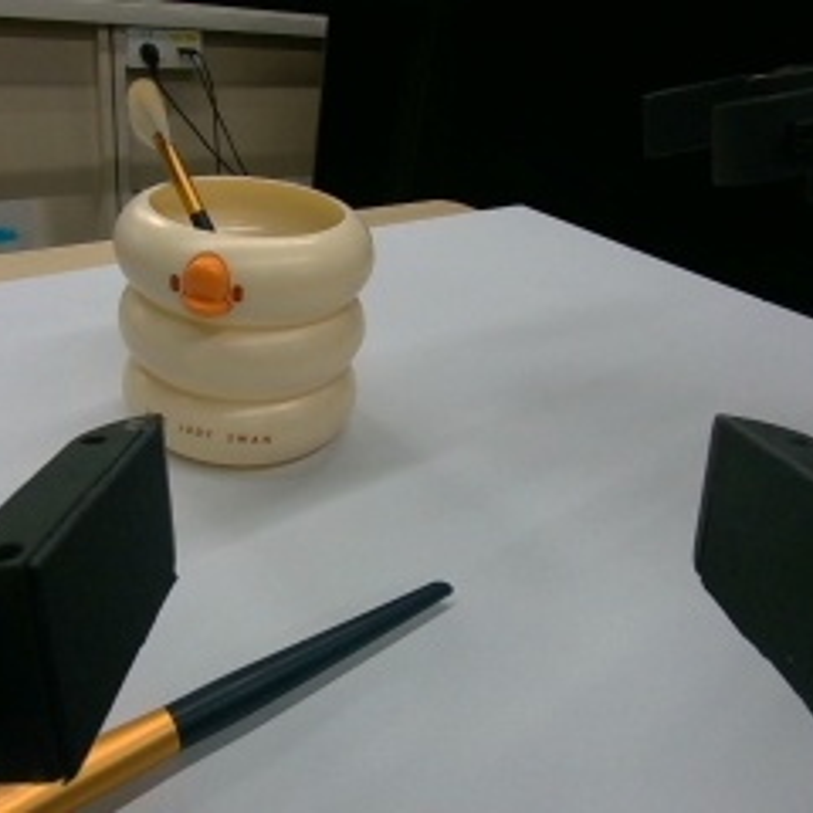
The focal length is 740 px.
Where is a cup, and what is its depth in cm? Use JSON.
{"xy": [238, 309], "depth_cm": 26.2}
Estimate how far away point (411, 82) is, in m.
1.45
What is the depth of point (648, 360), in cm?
45.8
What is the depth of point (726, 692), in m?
0.24
